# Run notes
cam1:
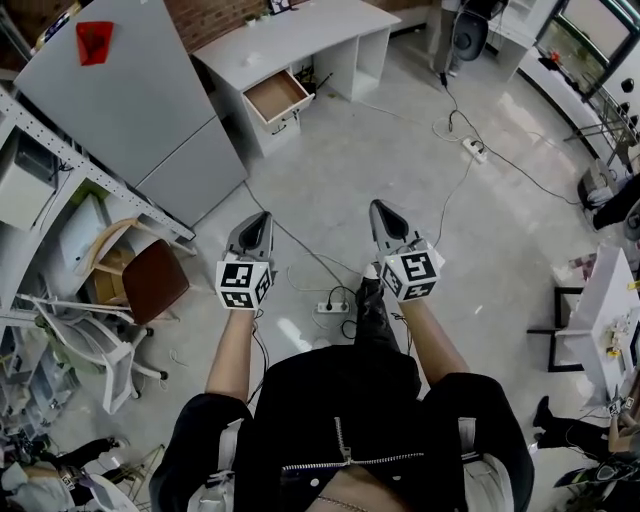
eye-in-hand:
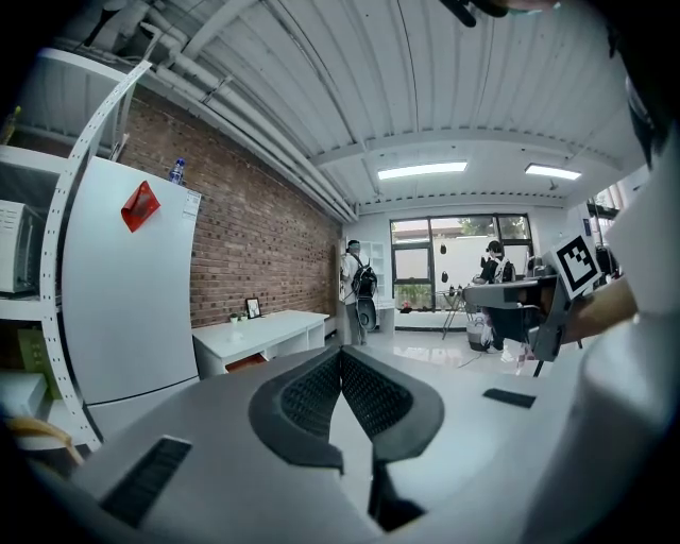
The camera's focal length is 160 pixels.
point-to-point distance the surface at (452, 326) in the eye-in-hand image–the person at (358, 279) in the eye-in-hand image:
254 cm
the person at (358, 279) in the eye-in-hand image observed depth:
210 cm
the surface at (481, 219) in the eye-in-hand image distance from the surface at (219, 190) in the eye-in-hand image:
493 cm
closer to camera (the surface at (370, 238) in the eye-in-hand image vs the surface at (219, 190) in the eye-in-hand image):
The surface at (219, 190) in the eye-in-hand image
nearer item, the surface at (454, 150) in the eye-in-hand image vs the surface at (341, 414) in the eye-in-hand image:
The surface at (341, 414) in the eye-in-hand image
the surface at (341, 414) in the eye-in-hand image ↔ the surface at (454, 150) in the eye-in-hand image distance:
344 cm
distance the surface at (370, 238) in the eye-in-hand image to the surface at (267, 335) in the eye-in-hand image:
318 cm
